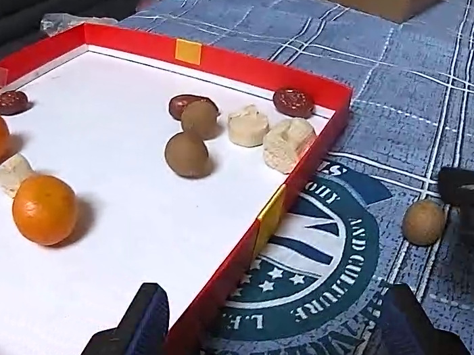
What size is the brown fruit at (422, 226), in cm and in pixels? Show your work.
Real span ≈ 2.4 cm
Endpoints: (416, 245), (432, 199)
Span in the image = √((432 − 416)² + (245 − 199)²) = 49 px
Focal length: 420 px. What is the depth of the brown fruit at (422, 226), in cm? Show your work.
Depth = focal length × real span / span in the image = 420 × 2.4 / 49 = 20.6 cm
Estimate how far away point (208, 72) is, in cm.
31.8
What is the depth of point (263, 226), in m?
0.183
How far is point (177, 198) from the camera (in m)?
0.216
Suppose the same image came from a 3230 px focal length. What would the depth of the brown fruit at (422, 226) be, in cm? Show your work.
Depth = focal length × real span / span in the image = 3230 × 2.4 / 49 = 158.2 cm
